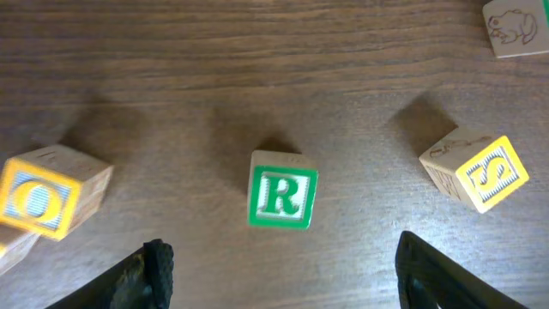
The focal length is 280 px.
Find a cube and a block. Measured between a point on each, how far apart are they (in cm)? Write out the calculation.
Cube: pixel (472, 163), depth ≈ 13.8 cm
Block: pixel (56, 178), depth ≈ 12.1 cm
Difference in the image plane ≈ 19.5 cm
Depth difference = 13.8 − 12.1 = 1.7 cm
Total distance = √(difference in the image plane² + depth difference²) = √(19.5² + 1.7²) = 19.6 cm
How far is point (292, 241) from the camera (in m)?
0.173
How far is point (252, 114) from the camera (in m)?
0.154
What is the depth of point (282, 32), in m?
0.147
